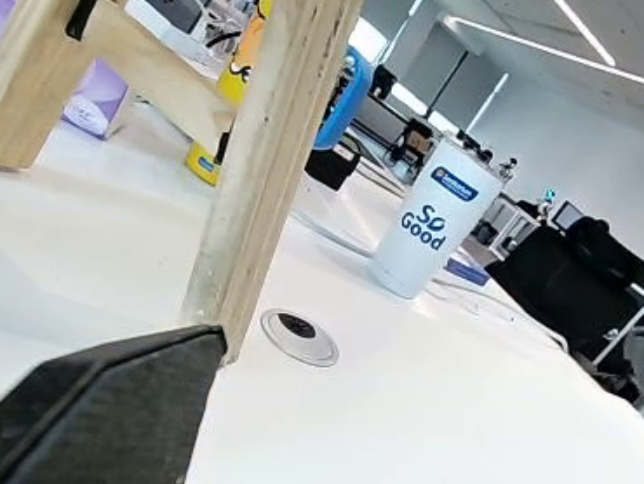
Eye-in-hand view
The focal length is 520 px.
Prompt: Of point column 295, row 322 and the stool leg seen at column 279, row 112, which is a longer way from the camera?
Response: Point column 295, row 322.

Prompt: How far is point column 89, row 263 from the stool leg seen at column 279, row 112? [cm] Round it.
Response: 15 cm.

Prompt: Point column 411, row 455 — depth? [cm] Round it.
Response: 29 cm.

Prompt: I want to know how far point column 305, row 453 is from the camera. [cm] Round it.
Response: 25 cm.

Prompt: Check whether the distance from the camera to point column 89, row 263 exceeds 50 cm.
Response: Nope.

